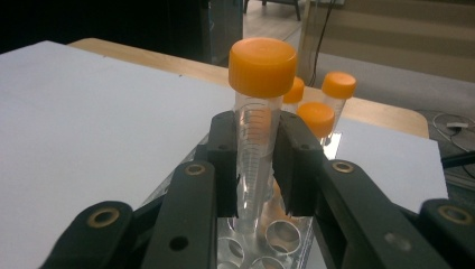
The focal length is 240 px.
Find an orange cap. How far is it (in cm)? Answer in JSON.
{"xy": [262, 66], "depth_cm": 6.4}
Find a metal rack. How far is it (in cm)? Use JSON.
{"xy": [279, 239], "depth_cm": 13.5}
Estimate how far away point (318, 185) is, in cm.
7.6
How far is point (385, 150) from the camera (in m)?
0.295
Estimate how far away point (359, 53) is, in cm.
131.5
